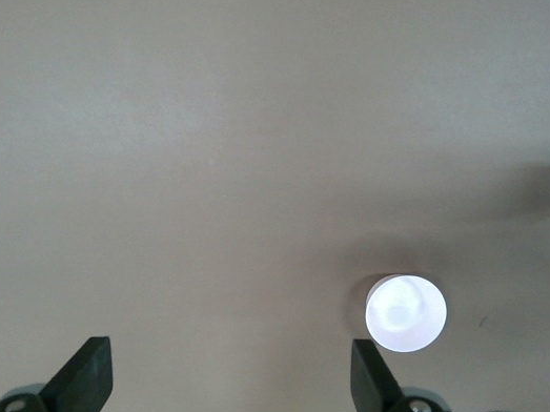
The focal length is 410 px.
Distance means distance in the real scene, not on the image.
Input: Determine the distance from the point at [323, 199] to the point at [380, 129].
Output: About 13.1 cm, straight-line.
Input: How far away does the point at [349, 392] sit from the point where this was shot?
Output: Its depth is about 65.9 cm.
Input: Find the depth of the point at [532, 342].
Output: Around 65.7 cm.
Input: Report the depth value at the point at [151, 237].
Output: Approximately 61.8 cm.
Input: Is the gap between the camera and the point at [433, 192] smaller than 150 cm? Reply YES or NO.
Output: YES
